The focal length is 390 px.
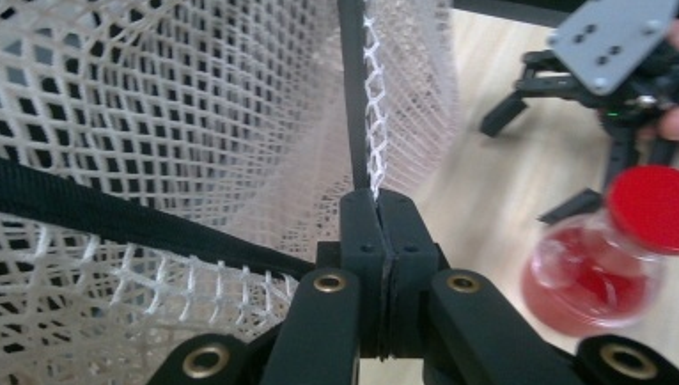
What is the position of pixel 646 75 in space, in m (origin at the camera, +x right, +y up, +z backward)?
(0.171, 0.065, -0.216)

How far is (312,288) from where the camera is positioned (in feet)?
0.23

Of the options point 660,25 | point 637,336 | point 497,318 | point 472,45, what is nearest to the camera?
point 497,318

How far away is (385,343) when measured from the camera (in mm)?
85

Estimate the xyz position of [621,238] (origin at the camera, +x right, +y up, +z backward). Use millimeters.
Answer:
(127, -21, -173)

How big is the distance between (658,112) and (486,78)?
0.555 ft

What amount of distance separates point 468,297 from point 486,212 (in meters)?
0.26

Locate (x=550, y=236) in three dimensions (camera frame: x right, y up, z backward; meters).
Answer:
(0.128, -0.027, -0.234)

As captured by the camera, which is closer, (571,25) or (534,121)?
(571,25)

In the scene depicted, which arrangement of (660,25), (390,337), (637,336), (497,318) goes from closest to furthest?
(497,318) < (390,337) < (660,25) < (637,336)

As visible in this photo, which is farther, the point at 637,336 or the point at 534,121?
the point at 534,121

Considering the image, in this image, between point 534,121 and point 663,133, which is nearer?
point 663,133

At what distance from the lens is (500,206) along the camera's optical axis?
0.31m

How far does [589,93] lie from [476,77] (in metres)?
0.13

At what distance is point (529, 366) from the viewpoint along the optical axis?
0.172 ft

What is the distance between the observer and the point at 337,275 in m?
0.07

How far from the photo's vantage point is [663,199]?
0.17 m

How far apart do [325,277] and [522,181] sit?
289 mm

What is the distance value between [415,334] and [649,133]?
0.26m

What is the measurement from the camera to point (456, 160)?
338mm

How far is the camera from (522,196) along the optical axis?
1.021ft

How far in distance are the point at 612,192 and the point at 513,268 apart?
122 mm

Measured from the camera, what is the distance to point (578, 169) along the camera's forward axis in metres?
0.32
